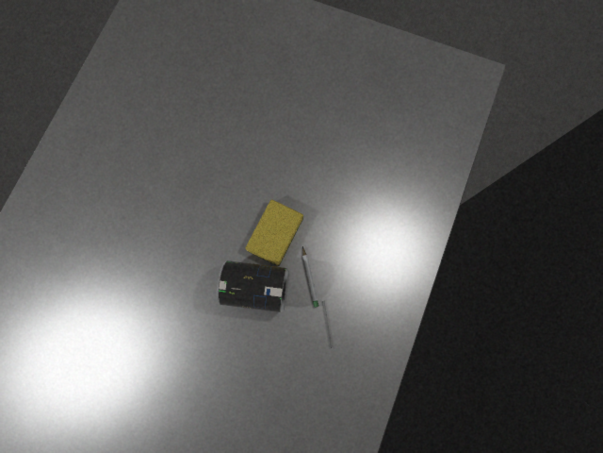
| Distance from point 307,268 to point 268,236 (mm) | 90 mm |
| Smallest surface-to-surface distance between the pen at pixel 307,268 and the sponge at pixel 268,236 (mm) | 21 mm |
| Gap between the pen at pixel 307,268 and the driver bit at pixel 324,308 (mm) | 7 mm |
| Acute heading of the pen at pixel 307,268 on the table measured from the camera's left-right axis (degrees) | 77° |
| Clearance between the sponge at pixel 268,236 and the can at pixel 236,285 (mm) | 6 mm |
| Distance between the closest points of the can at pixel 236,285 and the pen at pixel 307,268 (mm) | 33 mm |
